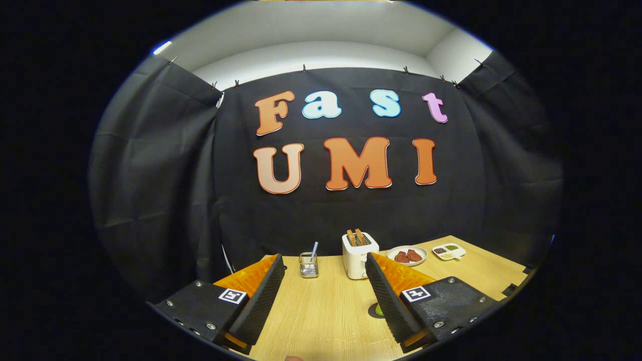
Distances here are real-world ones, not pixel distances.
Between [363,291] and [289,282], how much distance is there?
266 millimetres

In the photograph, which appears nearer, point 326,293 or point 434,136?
point 326,293

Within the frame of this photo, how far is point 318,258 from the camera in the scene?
67.4cm

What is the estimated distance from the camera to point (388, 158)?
0.803m

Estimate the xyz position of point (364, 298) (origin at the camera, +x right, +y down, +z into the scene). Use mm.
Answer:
(124, 409, 398)

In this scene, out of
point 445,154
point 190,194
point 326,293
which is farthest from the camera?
point 445,154

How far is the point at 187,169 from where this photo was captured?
66.0 cm

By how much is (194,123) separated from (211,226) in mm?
721

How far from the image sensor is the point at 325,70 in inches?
32.57

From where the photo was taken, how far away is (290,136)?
2.701ft

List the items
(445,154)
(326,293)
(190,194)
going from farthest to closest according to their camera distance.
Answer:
(445,154) > (190,194) > (326,293)

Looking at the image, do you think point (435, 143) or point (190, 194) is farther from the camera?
point (435, 143)

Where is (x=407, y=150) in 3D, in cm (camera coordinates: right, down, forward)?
(44.8, -22.8, 80.2)

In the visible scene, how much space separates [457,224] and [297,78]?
4.924 feet

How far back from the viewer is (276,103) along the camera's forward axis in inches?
32.82

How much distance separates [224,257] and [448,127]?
173.7 cm

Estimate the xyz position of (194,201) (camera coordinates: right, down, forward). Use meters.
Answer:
(-0.718, 0.090, 0.688)

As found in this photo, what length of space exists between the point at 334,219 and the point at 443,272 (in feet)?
1.973

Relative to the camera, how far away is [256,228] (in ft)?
2.731

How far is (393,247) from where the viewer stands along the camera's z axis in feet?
2.624

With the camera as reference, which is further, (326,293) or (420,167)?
(420,167)

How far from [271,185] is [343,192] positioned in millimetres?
376

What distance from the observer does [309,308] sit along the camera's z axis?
0.361m
